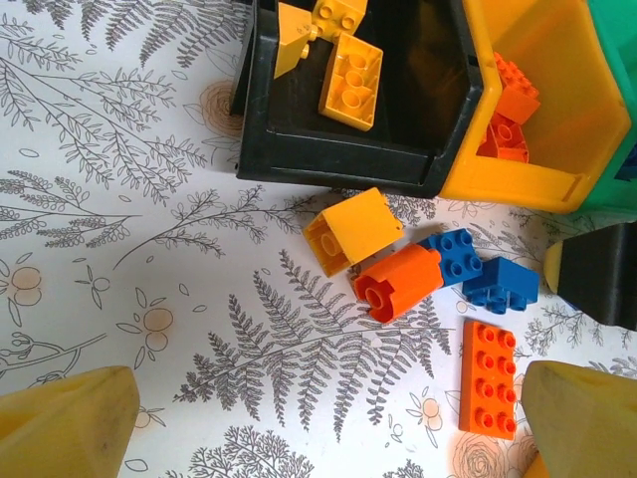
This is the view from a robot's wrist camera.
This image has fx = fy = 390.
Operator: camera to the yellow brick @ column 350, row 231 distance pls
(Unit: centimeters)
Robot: Approximately 20.0 cm.
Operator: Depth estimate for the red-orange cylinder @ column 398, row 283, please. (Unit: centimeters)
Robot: It's roughly 20.2 cm from the lens.
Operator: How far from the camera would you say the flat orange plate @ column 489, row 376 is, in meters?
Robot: Roughly 0.230 m.
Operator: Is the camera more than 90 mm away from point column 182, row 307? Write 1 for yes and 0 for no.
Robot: 1
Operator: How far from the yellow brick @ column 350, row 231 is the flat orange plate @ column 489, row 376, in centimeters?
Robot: roughly 12.5 cm
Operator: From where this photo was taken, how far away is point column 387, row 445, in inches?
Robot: I'd estimate 8.1 in.
